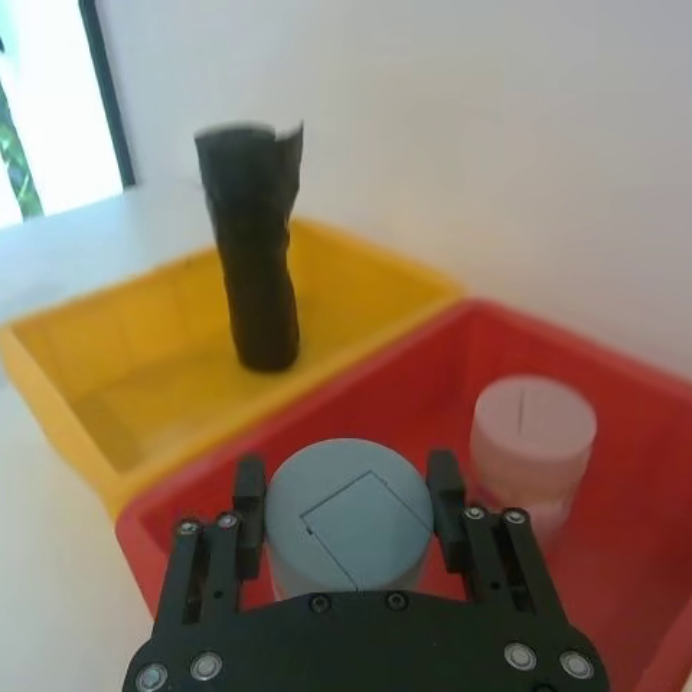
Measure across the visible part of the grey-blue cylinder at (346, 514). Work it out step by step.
Physical size ≈ 4.5 cm
Edges: (265, 521), (432, 508)
Apparent size = sqrt((432 - 265)^2 + (521 - 508)^2) = 168 px
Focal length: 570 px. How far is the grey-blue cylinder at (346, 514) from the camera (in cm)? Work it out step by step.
Distance = focal length * physical size / apparent size = 570 * 4.5 / 168 = 15.3 cm
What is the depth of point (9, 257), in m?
0.532
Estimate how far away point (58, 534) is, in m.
0.301
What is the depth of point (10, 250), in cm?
54.0
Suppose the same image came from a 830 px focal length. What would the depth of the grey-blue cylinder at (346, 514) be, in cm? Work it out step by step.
Distance = focal length * physical size / apparent size = 830 * 4.5 / 168 = 22.2 cm
